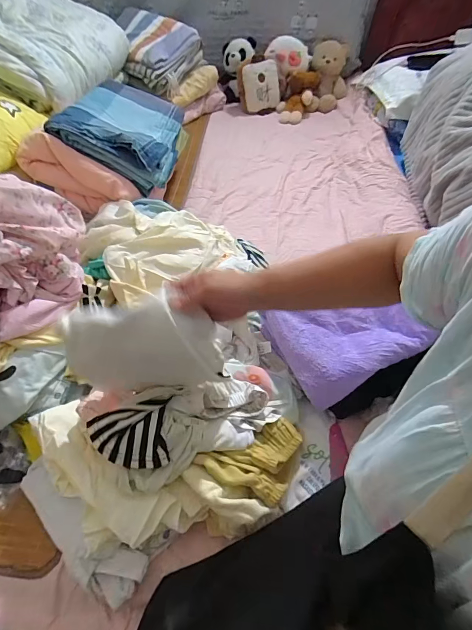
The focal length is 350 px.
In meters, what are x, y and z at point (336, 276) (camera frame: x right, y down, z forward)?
(0.124, -0.048, 0.437)

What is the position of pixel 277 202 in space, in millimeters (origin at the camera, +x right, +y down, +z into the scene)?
(130, -354, 1099)

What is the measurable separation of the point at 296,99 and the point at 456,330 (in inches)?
61.90

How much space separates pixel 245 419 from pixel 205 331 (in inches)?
7.29

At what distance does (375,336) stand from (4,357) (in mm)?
615

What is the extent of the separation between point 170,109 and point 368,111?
0.815 metres

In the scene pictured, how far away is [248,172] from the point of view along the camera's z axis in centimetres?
120.5

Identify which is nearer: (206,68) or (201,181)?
(201,181)

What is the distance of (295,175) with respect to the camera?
121.1cm

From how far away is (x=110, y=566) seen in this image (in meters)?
0.477

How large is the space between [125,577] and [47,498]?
15.7 cm

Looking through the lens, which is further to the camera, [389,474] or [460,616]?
[389,474]

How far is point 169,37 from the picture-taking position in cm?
123.8

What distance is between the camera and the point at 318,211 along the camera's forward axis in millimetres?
1074

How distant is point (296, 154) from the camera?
1294 mm

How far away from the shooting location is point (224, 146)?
1.276m

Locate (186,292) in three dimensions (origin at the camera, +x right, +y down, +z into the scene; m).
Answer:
(-0.061, -0.029, 0.432)

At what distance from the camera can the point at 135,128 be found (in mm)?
944

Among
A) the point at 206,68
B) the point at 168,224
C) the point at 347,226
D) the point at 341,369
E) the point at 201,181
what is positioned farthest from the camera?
the point at 206,68

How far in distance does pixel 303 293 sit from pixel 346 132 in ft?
4.041

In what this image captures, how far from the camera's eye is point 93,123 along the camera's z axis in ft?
2.845

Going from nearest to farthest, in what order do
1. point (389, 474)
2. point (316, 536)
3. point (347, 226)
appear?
point (389, 474) < point (316, 536) < point (347, 226)

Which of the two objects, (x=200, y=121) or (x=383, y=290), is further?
(x=200, y=121)
